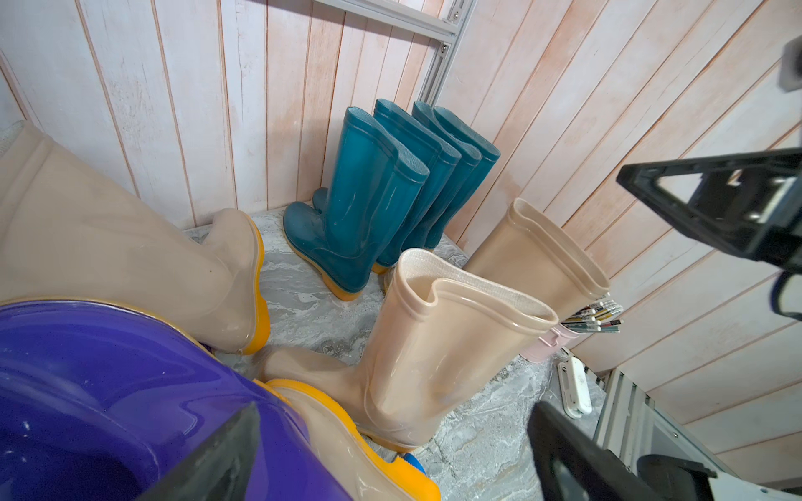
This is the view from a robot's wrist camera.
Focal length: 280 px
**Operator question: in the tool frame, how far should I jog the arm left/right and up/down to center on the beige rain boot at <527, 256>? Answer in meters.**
The alignment correction needed for the beige rain boot at <527, 256> in the end effector's frame is 0.171 meters to the right and 0.074 meters down.

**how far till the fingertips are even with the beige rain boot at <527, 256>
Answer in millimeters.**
About 257 millimeters.

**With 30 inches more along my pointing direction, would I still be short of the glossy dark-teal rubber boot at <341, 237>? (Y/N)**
N

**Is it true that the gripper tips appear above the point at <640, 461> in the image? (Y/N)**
Y.

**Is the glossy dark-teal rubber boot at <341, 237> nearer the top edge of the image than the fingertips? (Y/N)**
Y.

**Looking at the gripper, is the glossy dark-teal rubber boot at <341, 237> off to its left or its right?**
My answer: left.

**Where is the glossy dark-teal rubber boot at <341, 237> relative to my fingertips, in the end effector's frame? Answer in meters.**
It's 0.087 meters to the left, 0.094 meters down and 0.361 meters forward.

